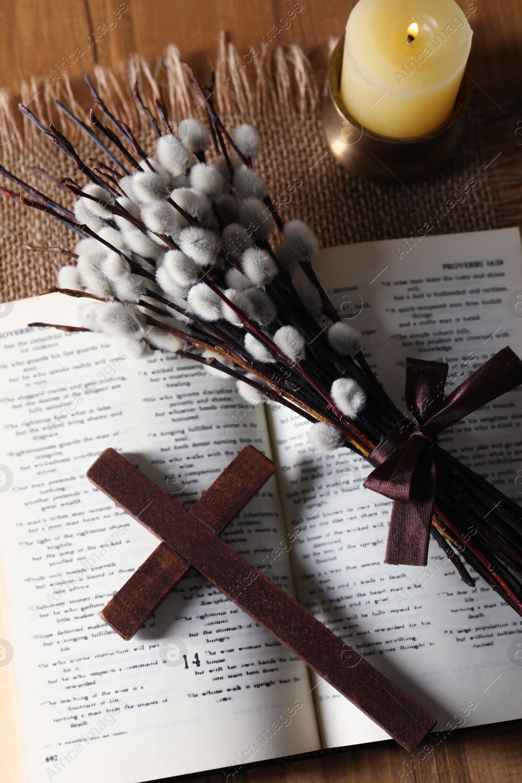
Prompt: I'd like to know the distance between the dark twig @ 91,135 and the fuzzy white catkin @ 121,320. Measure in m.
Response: 0.080 m.

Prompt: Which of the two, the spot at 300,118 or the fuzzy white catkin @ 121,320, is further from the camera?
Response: The spot at 300,118.

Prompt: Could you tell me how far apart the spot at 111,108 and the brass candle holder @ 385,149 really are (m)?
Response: 0.146 m.

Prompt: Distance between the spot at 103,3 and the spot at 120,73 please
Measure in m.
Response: 0.044 m.

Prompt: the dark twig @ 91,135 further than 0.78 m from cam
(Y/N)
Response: N.

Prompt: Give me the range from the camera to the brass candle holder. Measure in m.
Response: 0.376 m.

